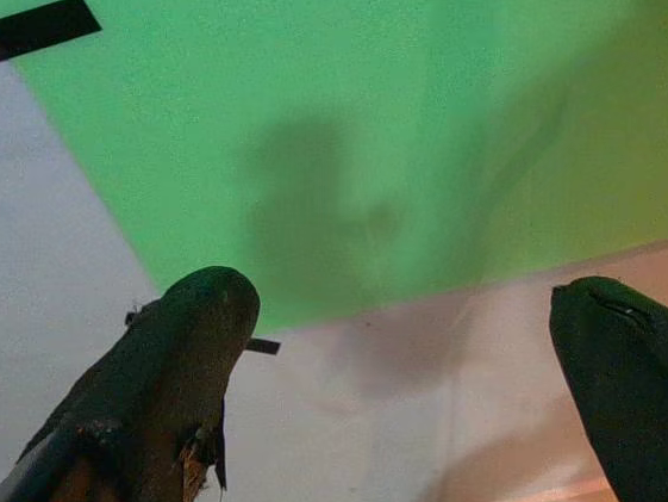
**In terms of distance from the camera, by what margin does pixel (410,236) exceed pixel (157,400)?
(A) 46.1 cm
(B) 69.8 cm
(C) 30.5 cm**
(C) 30.5 cm

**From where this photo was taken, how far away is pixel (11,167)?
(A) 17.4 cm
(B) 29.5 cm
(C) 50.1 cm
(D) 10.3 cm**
(B) 29.5 cm

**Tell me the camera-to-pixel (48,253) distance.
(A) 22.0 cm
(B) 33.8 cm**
(B) 33.8 cm

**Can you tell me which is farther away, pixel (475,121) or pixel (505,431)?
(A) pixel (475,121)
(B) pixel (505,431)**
(B) pixel (505,431)

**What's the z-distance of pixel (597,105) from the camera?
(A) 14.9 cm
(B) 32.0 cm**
(B) 32.0 cm

